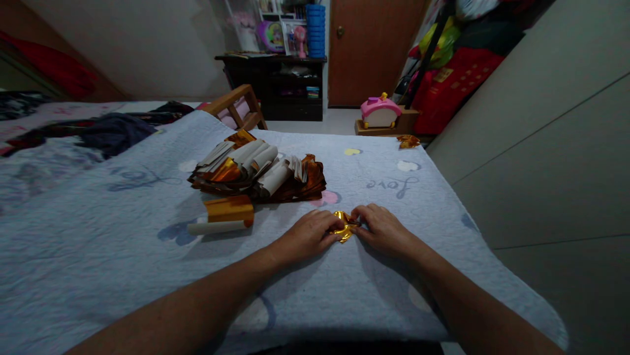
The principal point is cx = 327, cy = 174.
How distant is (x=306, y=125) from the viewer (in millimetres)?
1888

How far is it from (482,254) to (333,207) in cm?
29.3

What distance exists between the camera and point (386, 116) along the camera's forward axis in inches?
37.31

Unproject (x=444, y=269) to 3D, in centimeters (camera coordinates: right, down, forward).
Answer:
(15.1, 16.3, 19.8)

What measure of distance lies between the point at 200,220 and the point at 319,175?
0.275 metres

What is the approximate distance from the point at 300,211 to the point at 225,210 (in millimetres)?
158

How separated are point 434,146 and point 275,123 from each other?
1573mm

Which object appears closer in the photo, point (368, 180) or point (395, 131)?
point (368, 180)

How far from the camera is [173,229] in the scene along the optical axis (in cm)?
29.9

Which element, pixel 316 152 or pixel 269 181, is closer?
pixel 269 181

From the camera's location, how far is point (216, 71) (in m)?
1.936

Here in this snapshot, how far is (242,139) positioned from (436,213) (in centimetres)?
51.9

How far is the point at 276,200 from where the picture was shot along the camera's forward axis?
1.129 feet

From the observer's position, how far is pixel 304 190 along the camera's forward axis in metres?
0.351

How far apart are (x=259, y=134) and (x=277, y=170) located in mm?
352

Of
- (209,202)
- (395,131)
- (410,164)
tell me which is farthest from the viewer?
(395,131)

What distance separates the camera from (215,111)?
57.5 cm

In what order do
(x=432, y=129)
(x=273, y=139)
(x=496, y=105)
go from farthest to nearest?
(x=432, y=129), (x=496, y=105), (x=273, y=139)

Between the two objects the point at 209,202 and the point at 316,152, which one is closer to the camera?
the point at 209,202

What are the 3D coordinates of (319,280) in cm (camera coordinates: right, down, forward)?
(-1.4, 22.2, 24.2)

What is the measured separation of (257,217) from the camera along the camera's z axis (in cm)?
31.9

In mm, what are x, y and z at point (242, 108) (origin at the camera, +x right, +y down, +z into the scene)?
(-471, -485, 837)

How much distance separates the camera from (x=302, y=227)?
0.248 metres
